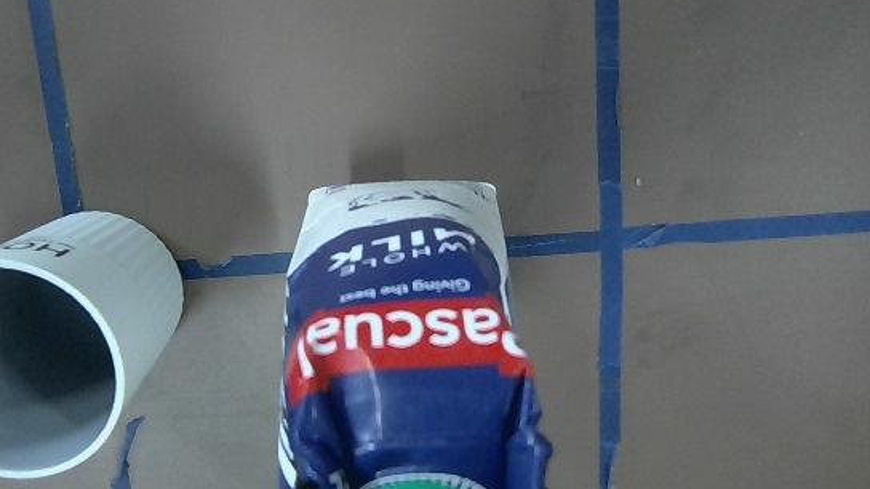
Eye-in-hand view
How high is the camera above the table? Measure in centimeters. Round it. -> 33cm
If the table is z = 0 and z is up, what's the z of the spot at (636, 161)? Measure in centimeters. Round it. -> 0cm
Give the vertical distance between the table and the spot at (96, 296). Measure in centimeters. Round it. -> 9cm
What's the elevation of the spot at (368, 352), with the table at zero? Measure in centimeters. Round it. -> 20cm
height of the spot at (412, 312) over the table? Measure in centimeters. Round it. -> 19cm
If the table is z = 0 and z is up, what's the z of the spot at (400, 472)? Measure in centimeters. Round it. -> 21cm
